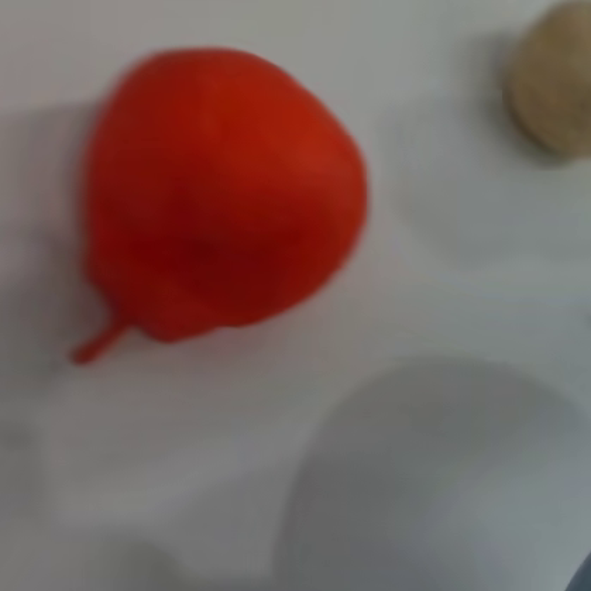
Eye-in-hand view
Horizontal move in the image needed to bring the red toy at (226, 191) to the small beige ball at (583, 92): right.
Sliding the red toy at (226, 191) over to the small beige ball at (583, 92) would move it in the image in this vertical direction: up.
